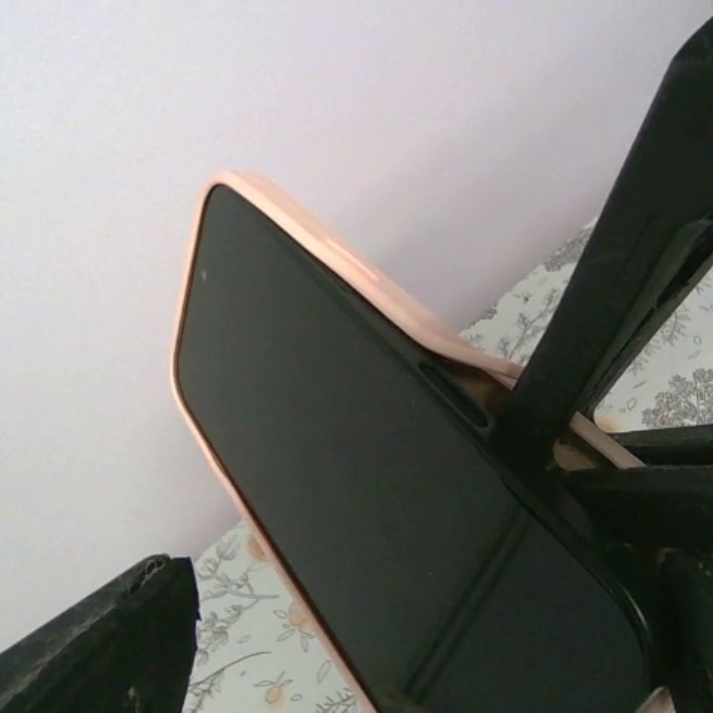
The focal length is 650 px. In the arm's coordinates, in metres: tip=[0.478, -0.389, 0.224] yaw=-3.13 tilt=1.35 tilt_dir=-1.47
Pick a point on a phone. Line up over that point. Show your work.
Phone: pixel (480, 615)
Spot straight below the gripper: (481, 667)
Error right in the picture: about 0.002 m
Error up in the picture: about 0.006 m
Picture right, in the arm's axes = (cos(yaw), sin(yaw)) = (cos(-3.13), sin(-3.13)) = (-1.000, -0.012)
Picture up, in the arm's axes = (-sin(yaw), cos(yaw)) = (0.012, -1.000)
Move = error right * picture right + error up * picture up = 0.002 * (-1.000, -0.012) + 0.006 * (0.012, -1.000) = (-0.002, -0.006) m
New position = tip + move = (0.478, -0.389) + (-0.002, -0.006) = (0.476, -0.395) m
Length of the move = sqrt((-0.002)^2 + (-0.006)^2) = 0.006 m
Lined up to begin with (within 0.02 m)? 0.006 < 0.02, so yes
